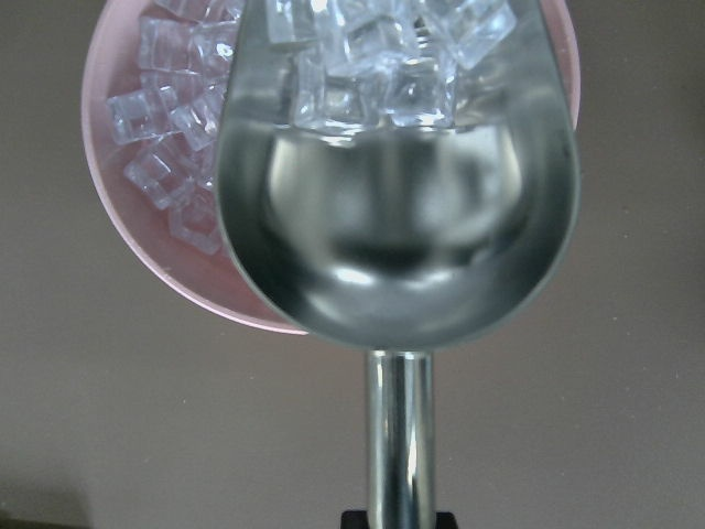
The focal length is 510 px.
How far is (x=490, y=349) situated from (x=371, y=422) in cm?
17.6

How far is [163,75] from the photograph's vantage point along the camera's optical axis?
0.777 feet

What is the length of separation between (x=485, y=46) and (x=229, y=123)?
0.078 m

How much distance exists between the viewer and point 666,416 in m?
0.266

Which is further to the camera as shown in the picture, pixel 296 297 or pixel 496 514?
pixel 496 514

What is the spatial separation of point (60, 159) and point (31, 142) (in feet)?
0.075

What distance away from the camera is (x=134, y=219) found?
0.213 m

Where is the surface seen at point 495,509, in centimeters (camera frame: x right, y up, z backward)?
(7.4, -13.0, -26.7)

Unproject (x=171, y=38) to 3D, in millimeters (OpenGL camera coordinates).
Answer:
(-84, 104, -235)

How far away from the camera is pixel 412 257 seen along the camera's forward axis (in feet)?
0.472

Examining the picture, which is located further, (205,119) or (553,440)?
(553,440)

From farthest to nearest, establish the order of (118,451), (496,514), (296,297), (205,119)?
(118,451) → (496,514) → (205,119) → (296,297)

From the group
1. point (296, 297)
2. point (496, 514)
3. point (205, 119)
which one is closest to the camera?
point (296, 297)

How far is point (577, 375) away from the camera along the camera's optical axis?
272 millimetres

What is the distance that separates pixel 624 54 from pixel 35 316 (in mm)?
377

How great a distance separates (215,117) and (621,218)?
22.1cm

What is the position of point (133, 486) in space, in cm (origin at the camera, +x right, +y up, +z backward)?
(-12.3, -12.5, -28.4)

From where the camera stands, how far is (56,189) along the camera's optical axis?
31.1cm

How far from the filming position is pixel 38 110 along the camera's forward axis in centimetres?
31.8

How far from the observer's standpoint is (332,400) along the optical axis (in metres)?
0.281

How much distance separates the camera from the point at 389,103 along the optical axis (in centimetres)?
14.7
